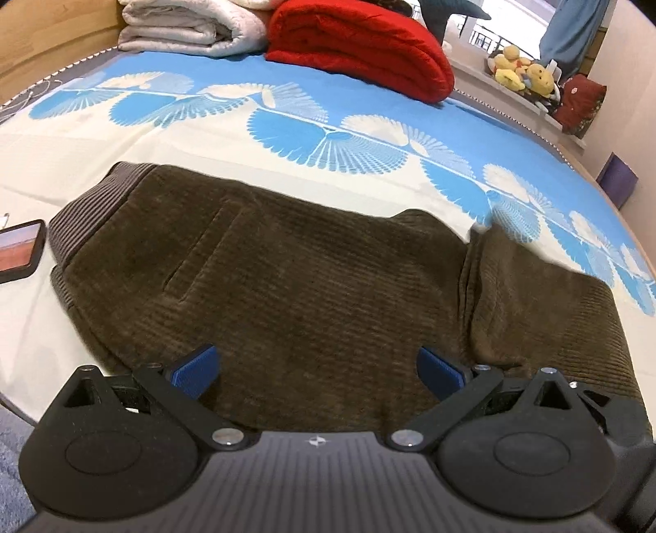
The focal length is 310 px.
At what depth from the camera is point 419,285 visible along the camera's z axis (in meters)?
0.279

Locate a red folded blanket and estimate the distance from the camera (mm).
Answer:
(361,49), 710 mm

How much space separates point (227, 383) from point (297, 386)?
0.046m

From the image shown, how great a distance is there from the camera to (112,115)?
0.402 metres

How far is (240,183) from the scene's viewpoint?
27.6 centimetres

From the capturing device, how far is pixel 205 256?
222mm

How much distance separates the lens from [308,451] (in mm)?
56

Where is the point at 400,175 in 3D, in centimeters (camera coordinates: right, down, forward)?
(12.3, -15.3, 44.8)

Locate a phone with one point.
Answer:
(18, 250)

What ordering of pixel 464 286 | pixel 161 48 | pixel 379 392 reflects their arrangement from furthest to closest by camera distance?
pixel 161 48 → pixel 464 286 → pixel 379 392

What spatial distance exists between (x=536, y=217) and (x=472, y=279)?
38.3cm

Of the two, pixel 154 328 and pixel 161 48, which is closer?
pixel 154 328

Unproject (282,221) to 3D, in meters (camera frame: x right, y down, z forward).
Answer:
(-0.035, -0.049, 0.282)

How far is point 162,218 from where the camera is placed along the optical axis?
21.6 cm

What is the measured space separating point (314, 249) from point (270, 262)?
4.8 centimetres

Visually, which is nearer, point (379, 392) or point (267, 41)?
point (379, 392)

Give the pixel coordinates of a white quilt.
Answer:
(184, 29)

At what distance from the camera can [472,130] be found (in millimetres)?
778

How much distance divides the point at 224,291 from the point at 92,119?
48.8 centimetres

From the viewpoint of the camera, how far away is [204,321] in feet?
0.632
